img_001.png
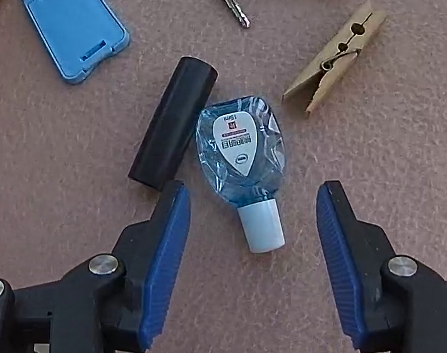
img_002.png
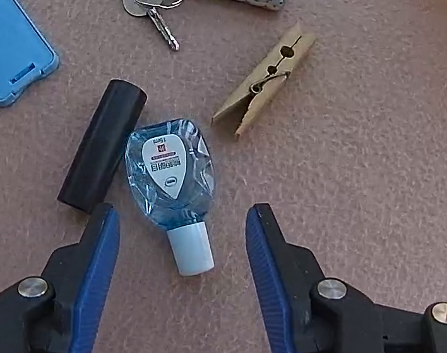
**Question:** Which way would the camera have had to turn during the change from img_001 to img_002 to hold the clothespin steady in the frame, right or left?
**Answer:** left

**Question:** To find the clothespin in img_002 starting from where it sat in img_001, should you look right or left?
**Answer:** left

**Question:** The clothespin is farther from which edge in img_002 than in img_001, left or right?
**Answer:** right

